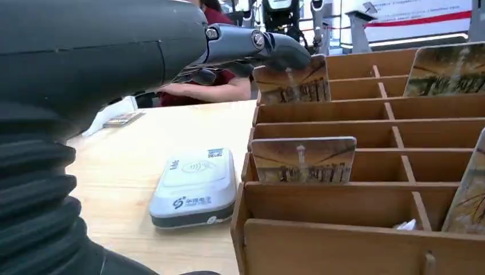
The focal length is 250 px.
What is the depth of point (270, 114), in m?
0.211
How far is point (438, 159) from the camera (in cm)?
14.9
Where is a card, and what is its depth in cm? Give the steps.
Position in the image: (314, 160)
Endpoints: (254, 160), (352, 160)
Size in pixels = 352 - 254 = 98 px
Real size ≈ 5.4 cm
Depth = focal length × real size / size in pixels = 250 × 5.4 / 98 = 13.8 cm
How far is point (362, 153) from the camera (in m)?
0.159
